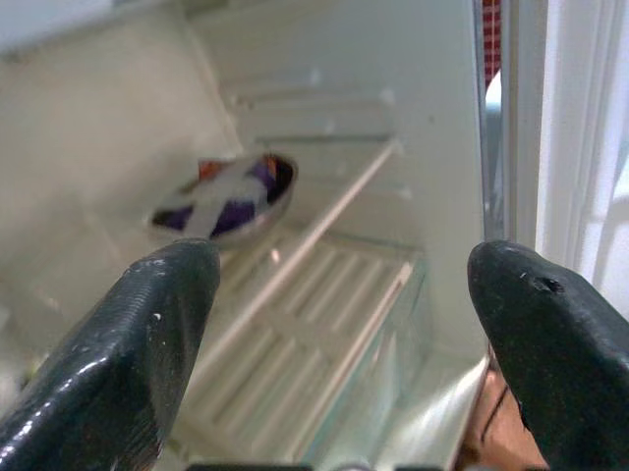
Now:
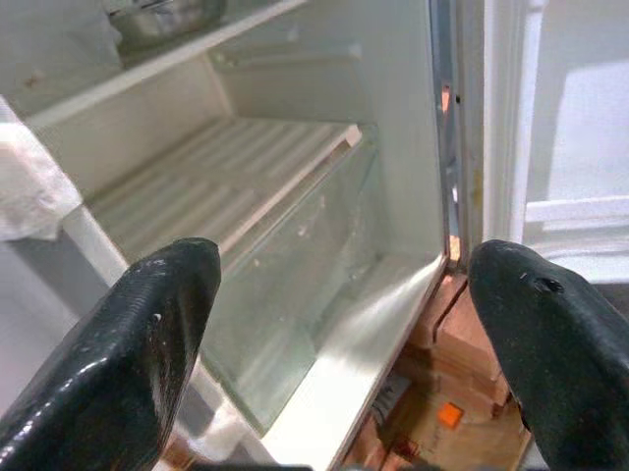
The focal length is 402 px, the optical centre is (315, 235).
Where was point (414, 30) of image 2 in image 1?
[466, 187]
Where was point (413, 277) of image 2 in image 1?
[459, 382]
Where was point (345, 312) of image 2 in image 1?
[396, 421]
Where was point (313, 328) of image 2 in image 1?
[369, 447]
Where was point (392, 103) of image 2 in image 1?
[442, 238]
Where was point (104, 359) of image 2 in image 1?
on the gripper
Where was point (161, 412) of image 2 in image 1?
on the gripper
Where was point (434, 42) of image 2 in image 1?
[486, 198]
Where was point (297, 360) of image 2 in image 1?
out of view
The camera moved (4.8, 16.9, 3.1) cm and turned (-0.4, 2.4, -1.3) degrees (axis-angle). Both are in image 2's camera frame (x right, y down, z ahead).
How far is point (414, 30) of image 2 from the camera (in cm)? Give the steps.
In image 1: (466, 187)
Lens distortion: small
Without the rotation = (466, 187) rotated by (0.4, -2.4, 1.3) degrees = (448, 188)
Parallax in y = 188 - 30 = 158 px
Pixels from centre = 188 - 235 = -47 px
Depth = (focal length * move down - pixels from centre * move ahead) / parallax = (402 * 16.9 - (-47) * 3.1) / 158 = (6793.8 - (-145.7)) / 158 = 6939.5 / 158 = 43.9 cm
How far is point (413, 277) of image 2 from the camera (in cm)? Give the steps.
In image 1: (459, 382)
Lens distortion: small
Without the rotation = (459, 382) rotated by (0.4, -2.4, 1.3) degrees = (437, 380)
Parallax in y = 380 - 277 = 103 px
Pixels from centre = 380 - 235 = 145 px
Depth = (focal length * move down - pixels from centre * move ahead) / parallax = (402 * 16.9 - 145 * 3.1) / 103 = (6793.8 - 449.5) / 103 = 6344.3 / 103 = 61.6 cm
